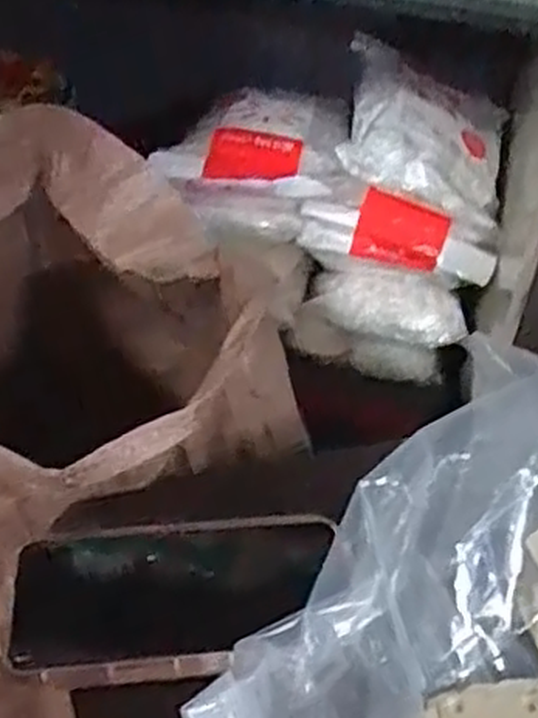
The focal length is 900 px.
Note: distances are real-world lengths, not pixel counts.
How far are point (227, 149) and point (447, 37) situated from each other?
0.240 meters

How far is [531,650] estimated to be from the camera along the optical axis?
1.297 feet

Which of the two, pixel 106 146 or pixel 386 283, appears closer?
pixel 106 146

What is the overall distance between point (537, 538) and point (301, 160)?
0.504 meters

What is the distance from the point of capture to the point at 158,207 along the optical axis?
2.356 feet

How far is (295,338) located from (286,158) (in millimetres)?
202

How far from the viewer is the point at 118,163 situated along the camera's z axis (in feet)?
2.417

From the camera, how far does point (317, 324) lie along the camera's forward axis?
38.18 inches

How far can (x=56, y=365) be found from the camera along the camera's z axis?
0.896 meters

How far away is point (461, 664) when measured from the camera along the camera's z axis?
1.266 feet

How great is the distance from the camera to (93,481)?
1.497 ft

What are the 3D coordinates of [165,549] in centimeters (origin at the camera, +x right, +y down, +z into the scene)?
(-5.1, 9.5, 44.5)

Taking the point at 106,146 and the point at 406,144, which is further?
the point at 406,144

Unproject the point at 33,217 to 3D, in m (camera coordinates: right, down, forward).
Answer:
(-0.200, -0.119, 0.772)

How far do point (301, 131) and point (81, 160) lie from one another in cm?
26.2

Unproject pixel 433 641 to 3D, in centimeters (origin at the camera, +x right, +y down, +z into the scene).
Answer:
(7.2, 12.4, 38.8)

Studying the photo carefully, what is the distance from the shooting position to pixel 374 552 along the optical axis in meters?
0.390

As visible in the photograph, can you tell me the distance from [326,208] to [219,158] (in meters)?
0.115

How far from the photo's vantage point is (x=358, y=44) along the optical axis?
40.87 inches

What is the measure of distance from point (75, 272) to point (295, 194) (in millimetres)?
220
